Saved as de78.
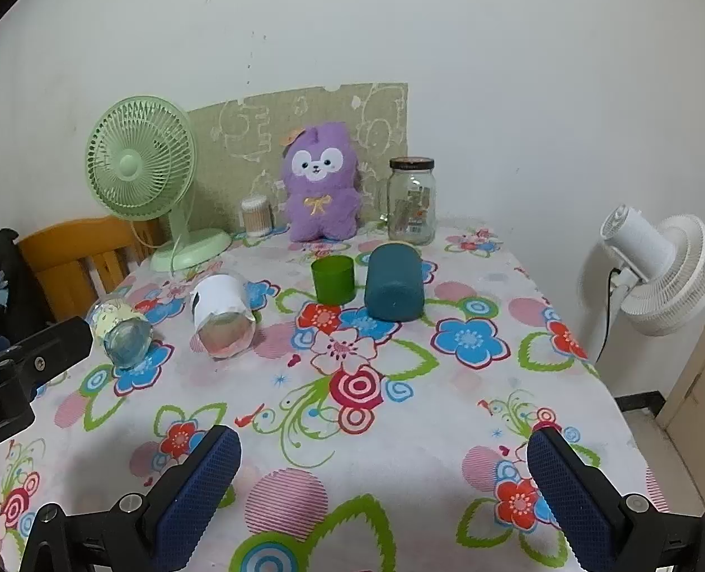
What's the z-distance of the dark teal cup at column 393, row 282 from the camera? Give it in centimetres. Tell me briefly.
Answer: The dark teal cup at column 393, row 282 sits about 35.7 cm away.
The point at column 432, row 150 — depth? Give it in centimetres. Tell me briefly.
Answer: 63.2 cm or so.
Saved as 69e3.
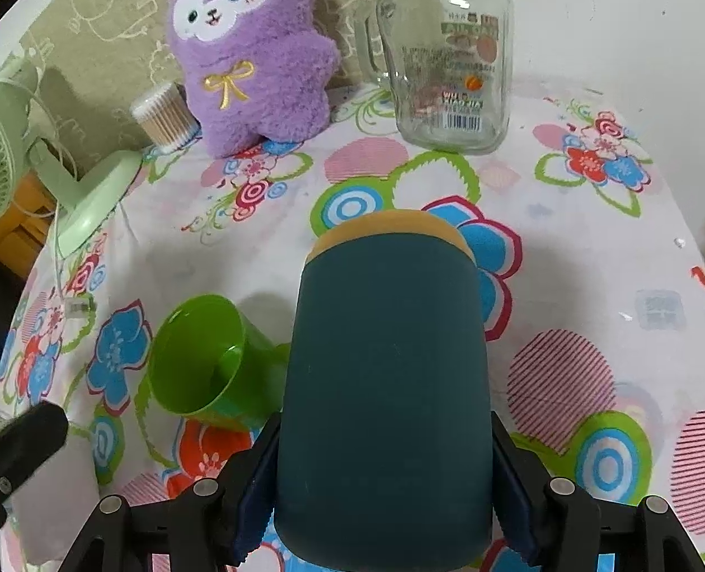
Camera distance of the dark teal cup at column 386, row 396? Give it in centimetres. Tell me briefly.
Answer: That's 7.9 cm.
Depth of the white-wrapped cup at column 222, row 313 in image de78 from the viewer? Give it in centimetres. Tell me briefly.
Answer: Its depth is about 30.8 cm.
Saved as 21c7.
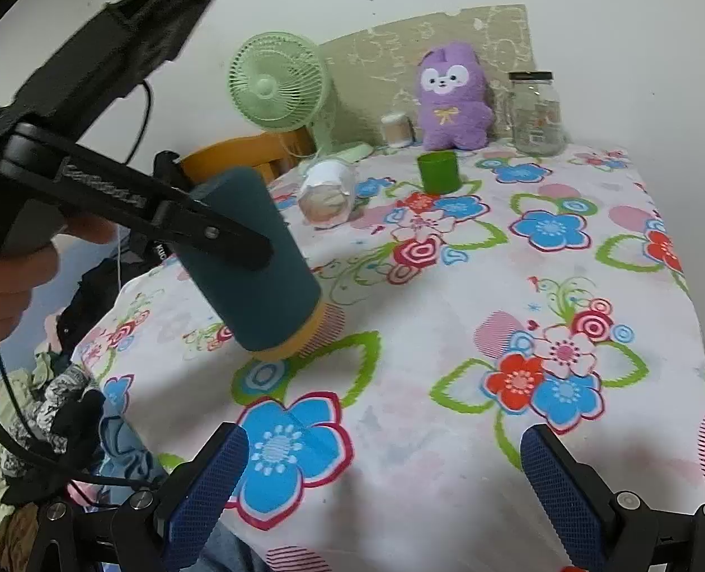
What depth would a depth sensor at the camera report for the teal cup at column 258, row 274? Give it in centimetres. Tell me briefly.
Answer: It's 18.2 cm away.
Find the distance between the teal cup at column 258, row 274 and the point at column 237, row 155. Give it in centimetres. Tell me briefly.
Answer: Close to 93.4 cm.
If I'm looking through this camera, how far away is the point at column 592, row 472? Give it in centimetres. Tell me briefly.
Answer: Close to 6.6 cm.
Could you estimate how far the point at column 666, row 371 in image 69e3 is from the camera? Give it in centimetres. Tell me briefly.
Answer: 11.1 cm or so.
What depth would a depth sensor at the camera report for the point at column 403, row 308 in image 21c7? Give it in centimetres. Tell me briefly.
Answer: It's 24.9 cm away.
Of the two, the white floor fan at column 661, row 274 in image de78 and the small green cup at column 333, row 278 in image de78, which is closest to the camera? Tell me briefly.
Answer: The small green cup is closest.
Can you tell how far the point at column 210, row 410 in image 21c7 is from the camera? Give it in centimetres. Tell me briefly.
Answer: Estimated at 22.1 cm.
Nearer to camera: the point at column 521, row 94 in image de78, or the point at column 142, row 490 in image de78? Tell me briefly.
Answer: That would be the point at column 142, row 490 in image de78.
